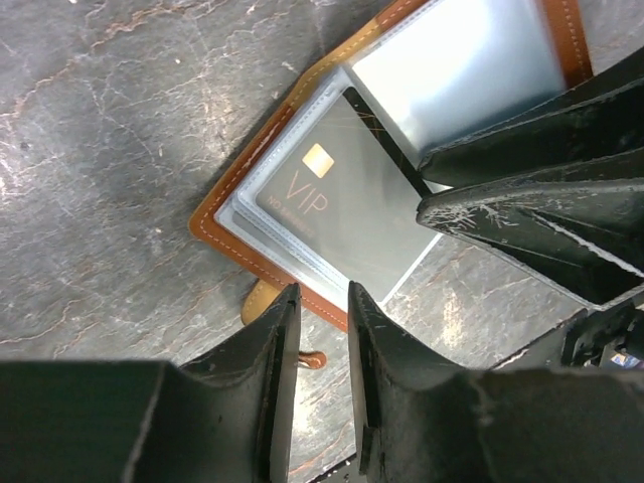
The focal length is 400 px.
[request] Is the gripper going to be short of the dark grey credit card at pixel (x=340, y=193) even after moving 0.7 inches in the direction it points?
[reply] Yes
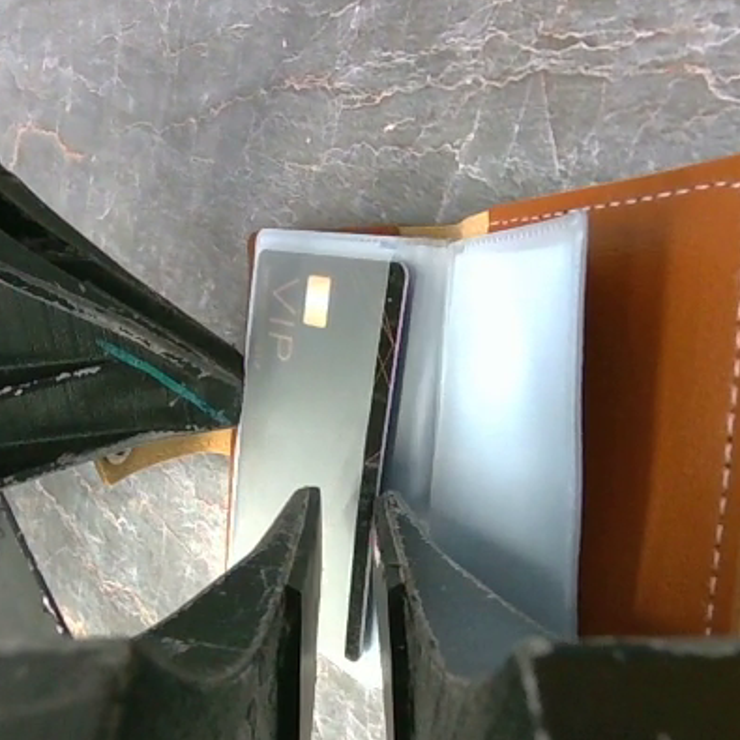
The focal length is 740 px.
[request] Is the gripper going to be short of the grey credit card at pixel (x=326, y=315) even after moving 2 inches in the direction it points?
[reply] No
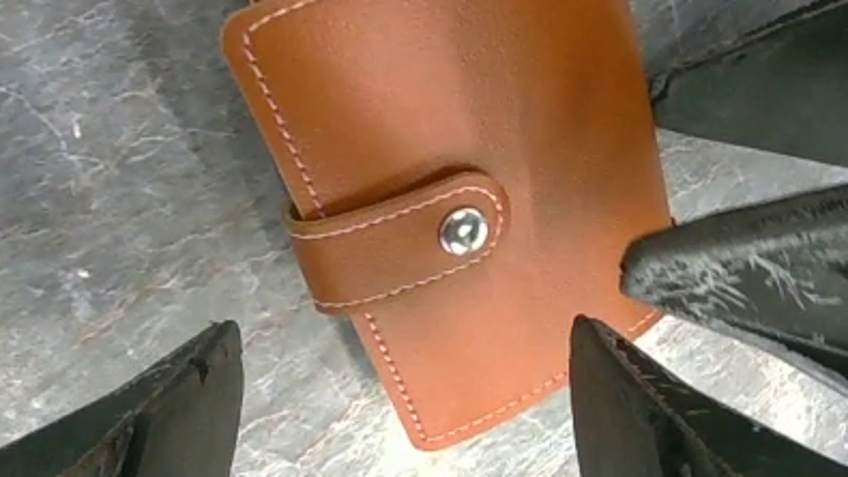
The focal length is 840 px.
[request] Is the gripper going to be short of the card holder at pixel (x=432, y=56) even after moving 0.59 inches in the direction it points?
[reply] Yes
